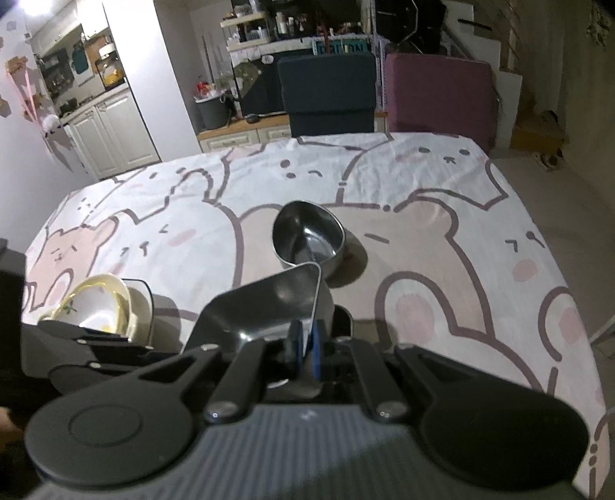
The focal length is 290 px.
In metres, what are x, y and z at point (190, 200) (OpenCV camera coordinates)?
(-0.220, -0.114, 0.498)

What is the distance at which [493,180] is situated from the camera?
42.0 centimetres

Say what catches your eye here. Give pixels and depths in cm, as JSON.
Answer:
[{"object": "round steel bowl", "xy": [308, 239], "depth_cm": 38.5}, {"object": "tray", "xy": [265, 308], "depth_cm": 23.1}]

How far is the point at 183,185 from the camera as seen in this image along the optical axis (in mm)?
540

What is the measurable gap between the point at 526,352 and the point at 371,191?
0.323 metres

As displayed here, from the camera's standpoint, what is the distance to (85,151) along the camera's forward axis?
2.090 m

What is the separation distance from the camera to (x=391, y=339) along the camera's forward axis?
0.277 meters

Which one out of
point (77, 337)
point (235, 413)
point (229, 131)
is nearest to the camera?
point (235, 413)

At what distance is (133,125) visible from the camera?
1951 millimetres

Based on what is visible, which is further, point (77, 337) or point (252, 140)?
point (252, 140)

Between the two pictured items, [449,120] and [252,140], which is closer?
[449,120]

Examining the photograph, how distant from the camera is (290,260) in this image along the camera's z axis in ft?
1.180

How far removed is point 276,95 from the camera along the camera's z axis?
1.864 metres

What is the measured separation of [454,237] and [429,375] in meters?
0.333

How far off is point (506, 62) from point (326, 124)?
5.426 feet

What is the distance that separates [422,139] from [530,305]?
1.341ft

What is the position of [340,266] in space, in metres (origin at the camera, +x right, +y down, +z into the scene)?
(0.040, 0.006, 0.350)

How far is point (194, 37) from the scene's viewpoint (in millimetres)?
1733
